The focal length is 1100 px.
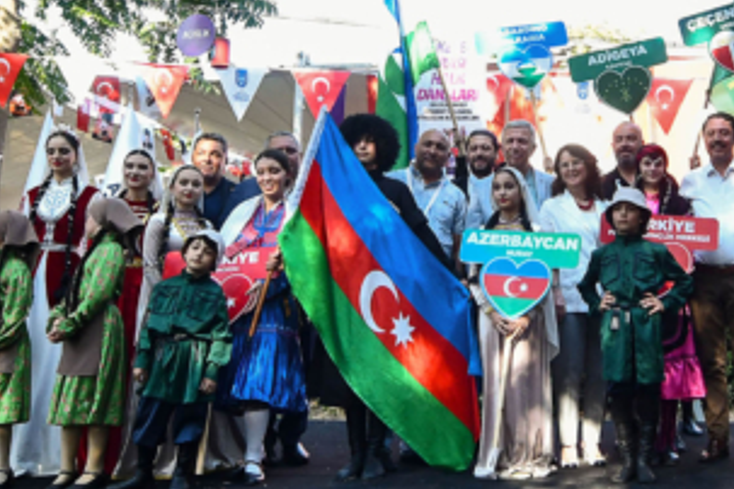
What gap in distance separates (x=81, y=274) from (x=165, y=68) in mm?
7308

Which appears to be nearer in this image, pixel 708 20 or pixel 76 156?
pixel 76 156

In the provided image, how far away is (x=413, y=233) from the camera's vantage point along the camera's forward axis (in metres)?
5.94

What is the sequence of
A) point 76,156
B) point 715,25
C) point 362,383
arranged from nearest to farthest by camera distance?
point 362,383
point 76,156
point 715,25

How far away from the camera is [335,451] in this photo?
7.13 m

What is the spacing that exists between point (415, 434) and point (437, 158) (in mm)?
1756

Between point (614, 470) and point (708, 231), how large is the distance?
139cm

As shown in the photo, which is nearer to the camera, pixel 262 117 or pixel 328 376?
pixel 328 376

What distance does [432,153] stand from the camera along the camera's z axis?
6576mm

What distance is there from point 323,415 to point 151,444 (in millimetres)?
3773

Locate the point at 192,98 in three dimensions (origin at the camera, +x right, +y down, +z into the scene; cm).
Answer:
(-264, -226, 1748)

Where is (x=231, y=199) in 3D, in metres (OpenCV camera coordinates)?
(-0.85, -0.29, 7.24)

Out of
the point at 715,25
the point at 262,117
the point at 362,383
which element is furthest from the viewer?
the point at 262,117

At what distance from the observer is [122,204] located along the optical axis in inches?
237

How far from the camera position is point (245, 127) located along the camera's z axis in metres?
18.2

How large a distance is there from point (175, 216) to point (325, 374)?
1.20 meters

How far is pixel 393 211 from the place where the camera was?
5.85 metres

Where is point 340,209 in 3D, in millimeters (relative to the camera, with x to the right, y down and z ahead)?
(-125, -180, 5715)

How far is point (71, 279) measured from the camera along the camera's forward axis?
6.05 metres

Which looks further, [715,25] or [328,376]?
[715,25]

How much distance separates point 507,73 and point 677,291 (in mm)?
8238

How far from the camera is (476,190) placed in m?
6.91

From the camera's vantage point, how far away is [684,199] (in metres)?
6.02
